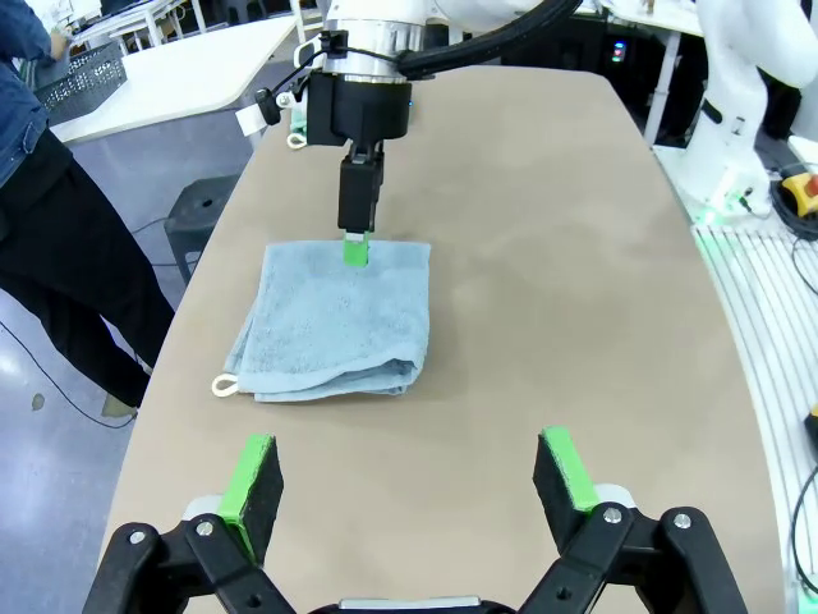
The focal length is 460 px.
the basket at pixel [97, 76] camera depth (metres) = 0.900
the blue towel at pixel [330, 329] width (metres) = 0.184
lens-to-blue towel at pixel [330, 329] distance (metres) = 0.439
